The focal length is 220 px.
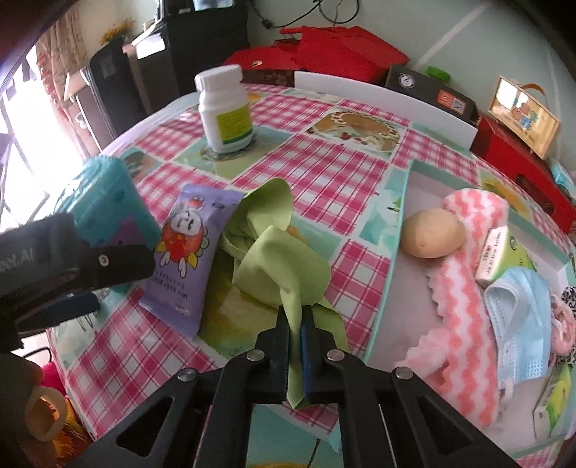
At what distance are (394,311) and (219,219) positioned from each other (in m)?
0.124

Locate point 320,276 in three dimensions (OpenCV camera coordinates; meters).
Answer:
(0.015, 0.012, 0.114)

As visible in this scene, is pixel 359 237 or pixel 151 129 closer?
pixel 359 237

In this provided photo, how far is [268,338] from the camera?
9.0 cm

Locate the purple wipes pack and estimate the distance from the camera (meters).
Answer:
[187,252], 0.127 meters

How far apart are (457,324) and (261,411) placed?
0.122 meters

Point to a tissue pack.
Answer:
(500, 259)

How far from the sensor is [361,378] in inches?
2.45

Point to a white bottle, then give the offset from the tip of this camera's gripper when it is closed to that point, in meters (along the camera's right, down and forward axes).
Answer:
(225, 112), offset (-0.071, -0.186, 0.061)

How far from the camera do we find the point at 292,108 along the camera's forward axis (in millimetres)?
300

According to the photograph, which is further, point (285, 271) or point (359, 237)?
point (359, 237)

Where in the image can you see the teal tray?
[414, 300]

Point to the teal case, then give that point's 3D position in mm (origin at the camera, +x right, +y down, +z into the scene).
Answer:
(108, 194), at (-113, -36, 98)

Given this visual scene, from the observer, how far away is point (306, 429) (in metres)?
0.096

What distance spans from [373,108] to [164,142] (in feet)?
1.134

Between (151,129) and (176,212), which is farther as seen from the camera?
(151,129)

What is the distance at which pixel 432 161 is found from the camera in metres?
0.225

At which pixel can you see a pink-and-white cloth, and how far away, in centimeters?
(468, 288), 10.3 centimeters

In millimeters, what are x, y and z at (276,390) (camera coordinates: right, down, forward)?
(-5, 45, 62)

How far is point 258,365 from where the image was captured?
7.1 cm

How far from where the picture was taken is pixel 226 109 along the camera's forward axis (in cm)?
18.9

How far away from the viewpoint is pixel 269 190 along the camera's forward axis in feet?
0.423

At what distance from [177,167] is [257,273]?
20.3cm
